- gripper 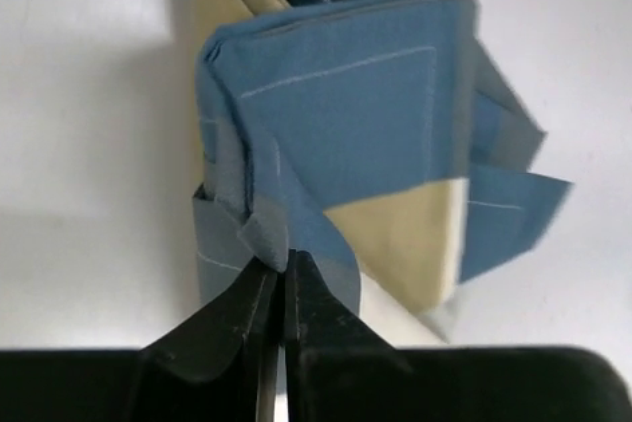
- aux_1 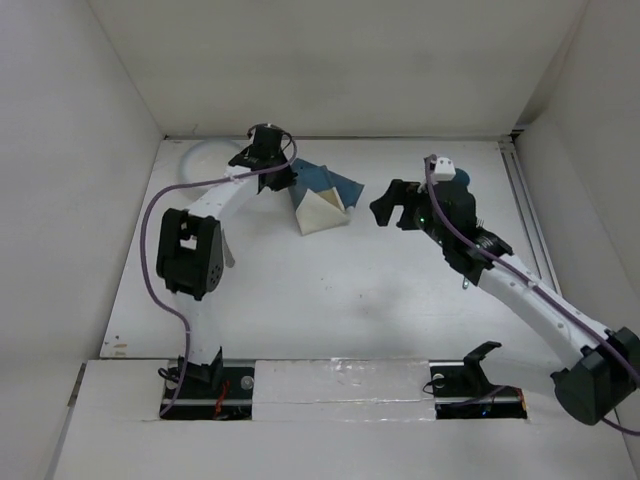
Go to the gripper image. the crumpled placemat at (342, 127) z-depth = 20.0 centimeters
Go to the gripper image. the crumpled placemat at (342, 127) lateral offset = right by 2.0 centimeters
